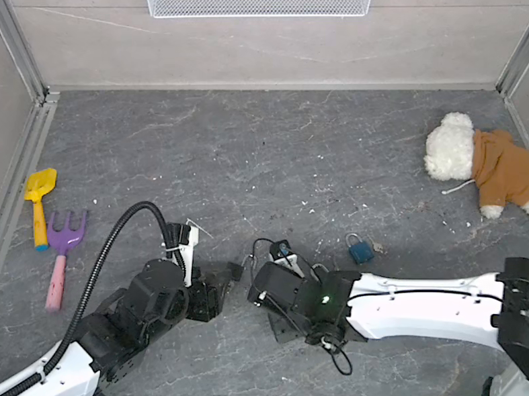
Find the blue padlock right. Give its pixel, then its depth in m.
(361, 252), 0.944 m
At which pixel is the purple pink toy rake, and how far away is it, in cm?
(69, 237), 95.7 cm
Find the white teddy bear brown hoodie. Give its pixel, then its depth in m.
(503, 172), 0.978 m
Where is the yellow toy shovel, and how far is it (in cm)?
(41, 183), 103.3 cm
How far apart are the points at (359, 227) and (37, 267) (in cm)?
63.0
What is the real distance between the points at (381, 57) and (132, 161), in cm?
64.8
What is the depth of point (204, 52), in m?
1.181
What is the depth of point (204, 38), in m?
1.161
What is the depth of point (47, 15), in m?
1.099
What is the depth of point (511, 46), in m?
1.185
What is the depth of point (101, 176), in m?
1.072
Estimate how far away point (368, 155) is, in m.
1.105
